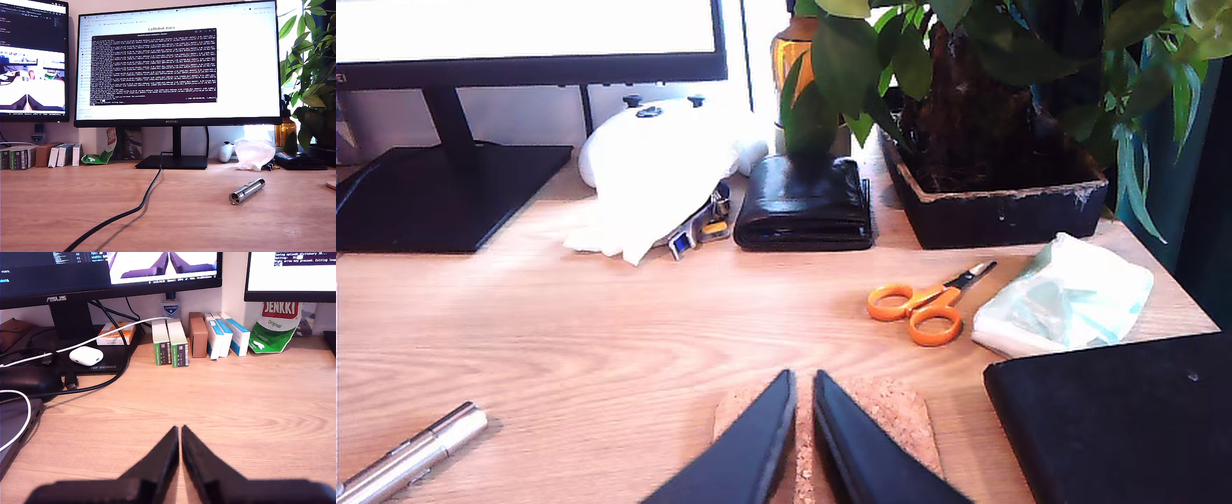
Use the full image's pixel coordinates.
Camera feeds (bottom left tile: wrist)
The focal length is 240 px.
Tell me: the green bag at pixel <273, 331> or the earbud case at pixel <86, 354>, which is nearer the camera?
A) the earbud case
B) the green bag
A

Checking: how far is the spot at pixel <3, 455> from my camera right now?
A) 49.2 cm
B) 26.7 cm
B

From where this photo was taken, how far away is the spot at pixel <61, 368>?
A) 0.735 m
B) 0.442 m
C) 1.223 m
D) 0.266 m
B

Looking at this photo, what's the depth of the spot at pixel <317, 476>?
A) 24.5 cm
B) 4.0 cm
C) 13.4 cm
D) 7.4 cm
A

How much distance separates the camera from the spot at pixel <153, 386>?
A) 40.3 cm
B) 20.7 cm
A

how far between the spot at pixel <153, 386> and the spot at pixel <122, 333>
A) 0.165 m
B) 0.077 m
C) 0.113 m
A

